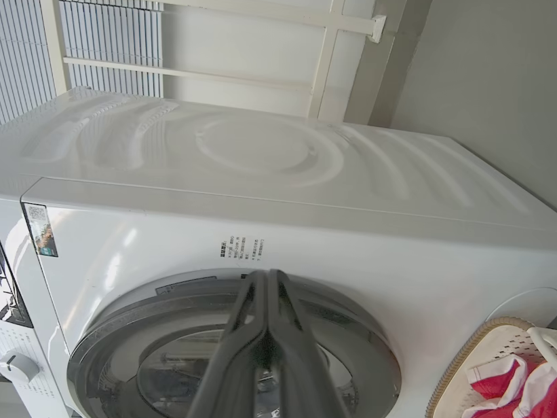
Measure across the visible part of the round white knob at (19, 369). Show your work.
Physical span ≈ 5.5 cm
Edges: (4, 356), (30, 379)
Span in the image = sqrt((30 - 4)^2 + (379 - 356)^2) = 35 px
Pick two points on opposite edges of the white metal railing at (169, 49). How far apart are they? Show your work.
Physical span ≈ 88.9 cm
Edges: (48, 49), (333, 49)
Span in the image = 333 - 48 = 285 px
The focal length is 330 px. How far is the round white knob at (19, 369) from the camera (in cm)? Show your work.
Depth = focal length * physical span / span in the image = 330 * 5.5 / 35 = 51.9 cm
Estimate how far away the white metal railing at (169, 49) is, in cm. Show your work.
Depth = focal length * physical span / span in the image = 330 * 88.9 / 285 = 102.9 cm
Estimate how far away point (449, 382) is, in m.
0.52
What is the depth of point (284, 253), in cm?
39.4
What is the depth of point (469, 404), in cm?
51.7
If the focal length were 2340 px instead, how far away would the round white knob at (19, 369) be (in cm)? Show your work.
Depth = focal length * physical span / span in the image = 2340 * 5.5 / 35 = 367.7 cm
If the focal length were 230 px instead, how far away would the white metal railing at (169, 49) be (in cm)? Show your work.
Depth = focal length * physical span / span in the image = 230 * 88.9 / 285 = 71.7 cm
